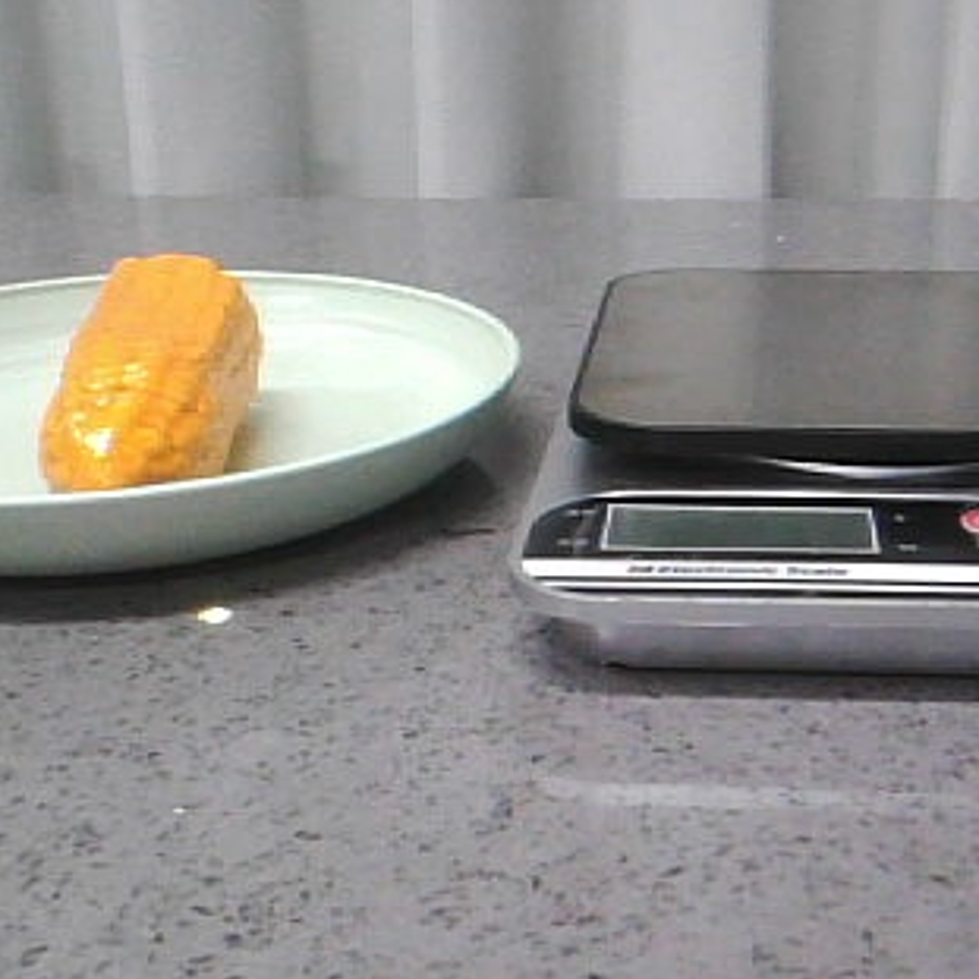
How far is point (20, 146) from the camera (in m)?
0.800
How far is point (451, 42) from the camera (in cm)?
73.6
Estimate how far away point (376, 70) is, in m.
0.806
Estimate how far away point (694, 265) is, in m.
0.777
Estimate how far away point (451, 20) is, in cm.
73.3
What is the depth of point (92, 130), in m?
0.834
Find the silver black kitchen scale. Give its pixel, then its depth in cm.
(879, 473), 33.1 cm
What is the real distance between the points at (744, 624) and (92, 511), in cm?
13.2
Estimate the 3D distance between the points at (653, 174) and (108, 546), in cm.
51.4
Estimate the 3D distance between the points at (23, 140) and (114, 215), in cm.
6.1
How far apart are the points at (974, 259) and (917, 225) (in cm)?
6.1
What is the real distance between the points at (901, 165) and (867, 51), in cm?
6.1
